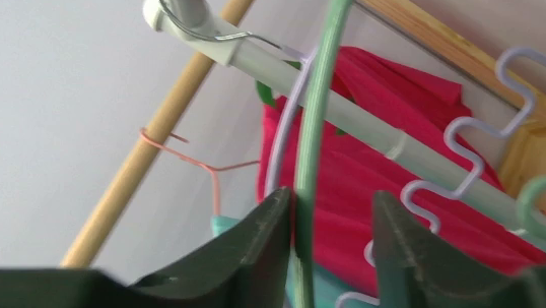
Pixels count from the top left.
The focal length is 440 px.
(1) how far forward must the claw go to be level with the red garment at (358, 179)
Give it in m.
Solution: 0.214
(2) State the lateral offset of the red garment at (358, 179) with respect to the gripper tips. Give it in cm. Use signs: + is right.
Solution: 2.7
